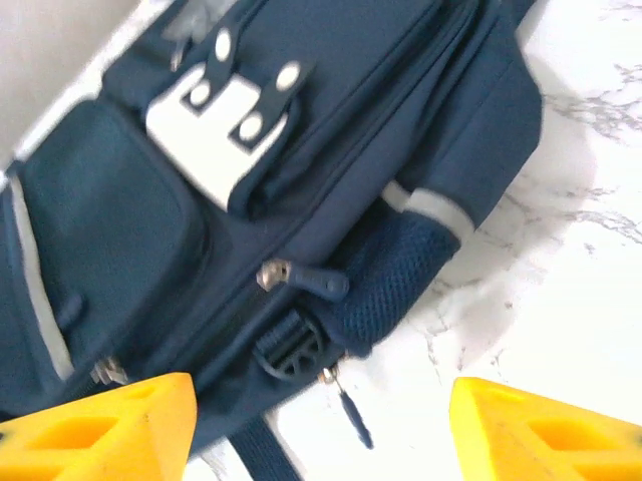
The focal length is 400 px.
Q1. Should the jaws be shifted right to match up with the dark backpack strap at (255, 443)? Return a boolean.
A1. false

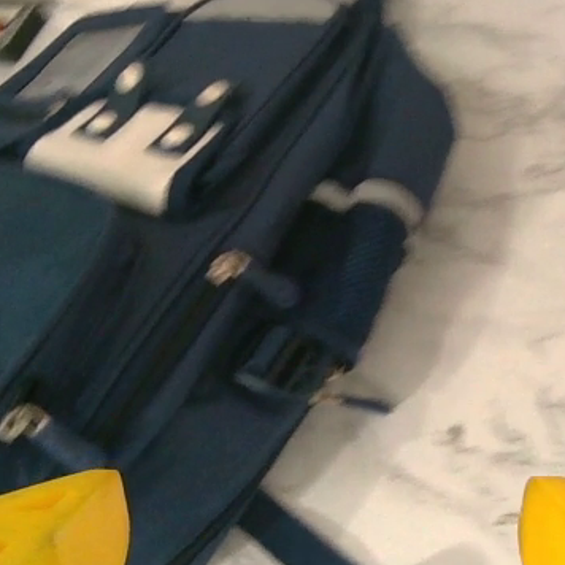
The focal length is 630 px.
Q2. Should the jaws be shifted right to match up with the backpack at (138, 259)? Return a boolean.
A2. false

